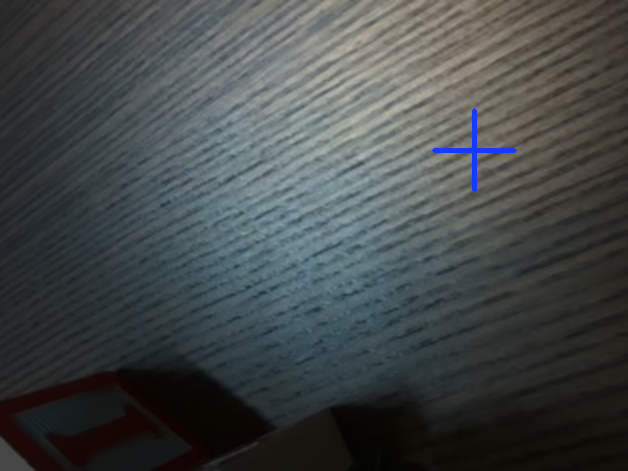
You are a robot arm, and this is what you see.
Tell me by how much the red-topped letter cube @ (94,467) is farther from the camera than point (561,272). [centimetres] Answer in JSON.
{"answer_cm": 2.1}
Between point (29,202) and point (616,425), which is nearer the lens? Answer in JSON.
{"answer": "point (616,425)"}
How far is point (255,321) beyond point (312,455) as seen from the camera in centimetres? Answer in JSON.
{"answer_cm": 2.1}
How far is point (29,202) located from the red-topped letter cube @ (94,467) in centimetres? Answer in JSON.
{"answer_cm": 6.6}
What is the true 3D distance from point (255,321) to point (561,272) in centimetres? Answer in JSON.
{"answer_cm": 5.6}
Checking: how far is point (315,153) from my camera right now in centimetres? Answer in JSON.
{"answer_cm": 11.3}
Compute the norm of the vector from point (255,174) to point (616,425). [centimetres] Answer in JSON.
{"answer_cm": 7.2}
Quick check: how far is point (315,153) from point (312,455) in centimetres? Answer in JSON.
{"answer_cm": 4.9}
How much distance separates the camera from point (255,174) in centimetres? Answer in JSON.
{"answer_cm": 12.0}
